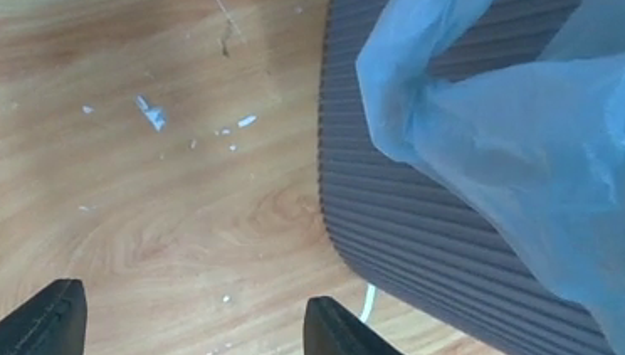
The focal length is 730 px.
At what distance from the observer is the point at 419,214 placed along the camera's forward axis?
0.267m

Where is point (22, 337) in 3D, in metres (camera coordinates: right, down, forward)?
(-0.044, 0.024, 0.103)

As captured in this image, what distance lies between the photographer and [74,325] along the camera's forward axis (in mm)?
129

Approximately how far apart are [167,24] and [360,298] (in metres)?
0.157

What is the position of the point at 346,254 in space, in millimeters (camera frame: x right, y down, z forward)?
(14, 36, 337)

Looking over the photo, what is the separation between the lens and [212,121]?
312 mm

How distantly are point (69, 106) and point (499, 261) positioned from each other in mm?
170

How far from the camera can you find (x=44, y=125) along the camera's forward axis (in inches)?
10.93

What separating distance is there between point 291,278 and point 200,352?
5.4cm

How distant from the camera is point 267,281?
33.0 centimetres

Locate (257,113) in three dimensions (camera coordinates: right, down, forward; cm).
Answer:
(-2.5, -2.8, 32.2)

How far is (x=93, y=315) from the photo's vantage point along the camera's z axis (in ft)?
0.956

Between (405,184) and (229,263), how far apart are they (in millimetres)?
92

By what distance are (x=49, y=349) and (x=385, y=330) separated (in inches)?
10.68

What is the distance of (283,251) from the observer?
33.3 cm

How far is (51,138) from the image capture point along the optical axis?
0.279 metres

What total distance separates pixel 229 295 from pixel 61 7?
0.141 m

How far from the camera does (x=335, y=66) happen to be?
0.326m
